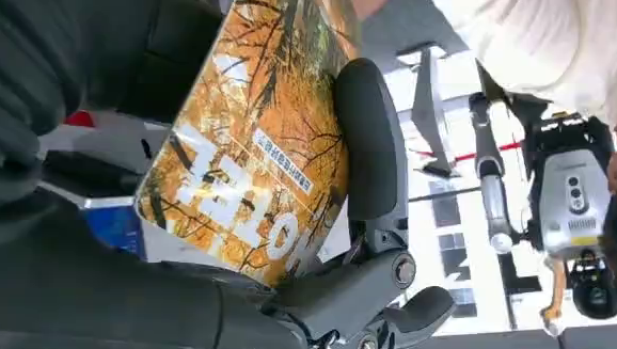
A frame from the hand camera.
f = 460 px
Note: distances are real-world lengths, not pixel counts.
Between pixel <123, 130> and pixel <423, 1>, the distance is 2.266 meters.
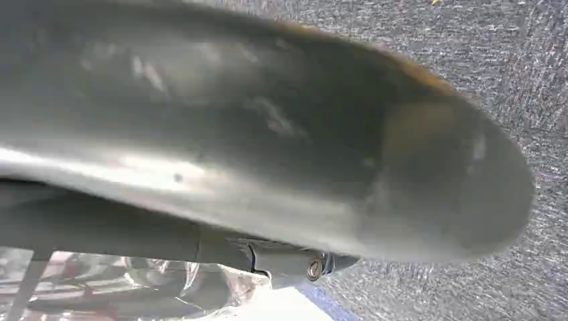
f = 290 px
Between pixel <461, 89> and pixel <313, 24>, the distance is 0.361 meters.
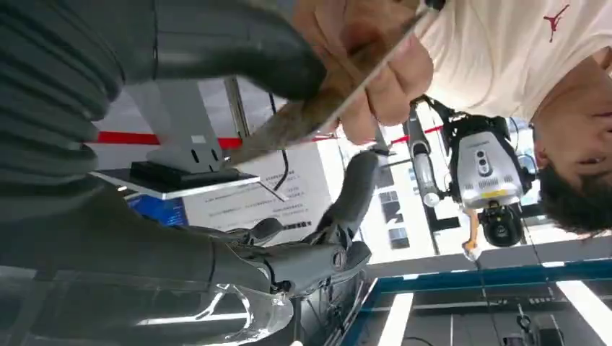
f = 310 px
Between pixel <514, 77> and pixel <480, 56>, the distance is 0.086 meters.
